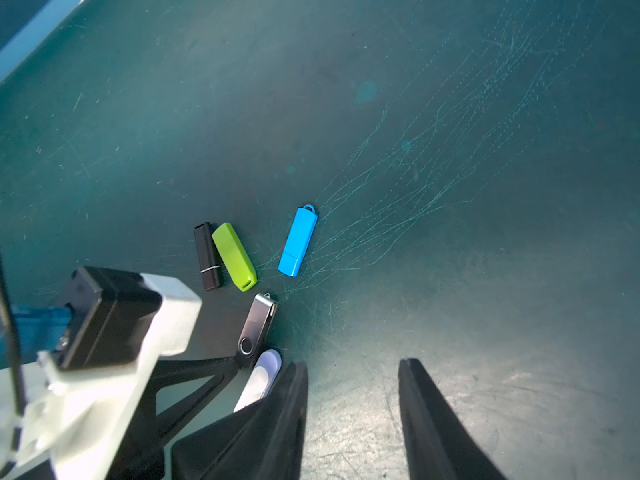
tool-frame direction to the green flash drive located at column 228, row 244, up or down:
down
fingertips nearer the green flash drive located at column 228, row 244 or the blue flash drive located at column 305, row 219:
the blue flash drive
